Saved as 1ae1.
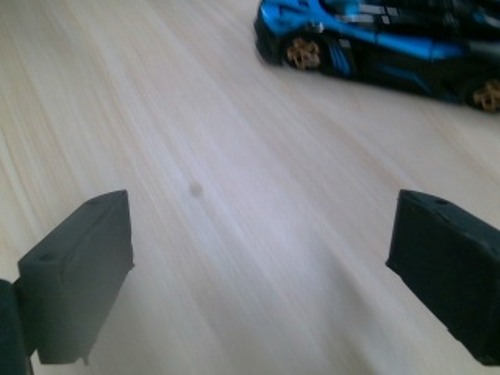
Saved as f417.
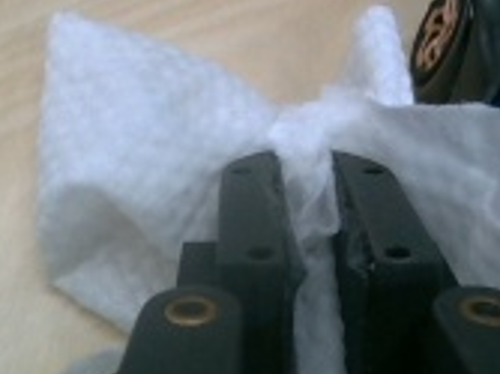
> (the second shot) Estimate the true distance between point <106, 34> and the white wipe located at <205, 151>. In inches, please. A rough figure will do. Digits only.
1
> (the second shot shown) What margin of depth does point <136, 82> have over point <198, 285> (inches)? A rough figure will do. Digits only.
1
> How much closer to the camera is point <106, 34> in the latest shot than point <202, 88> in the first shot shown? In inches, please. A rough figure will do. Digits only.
3
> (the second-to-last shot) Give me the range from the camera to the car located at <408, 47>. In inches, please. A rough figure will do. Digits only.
6
